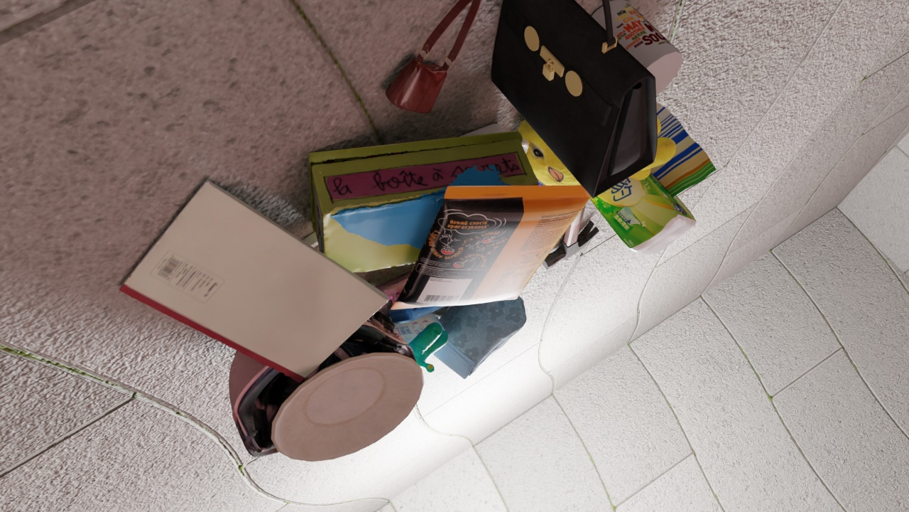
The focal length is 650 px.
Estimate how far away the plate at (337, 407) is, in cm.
77.4
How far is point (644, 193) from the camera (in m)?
0.79
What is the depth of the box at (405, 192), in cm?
67.5
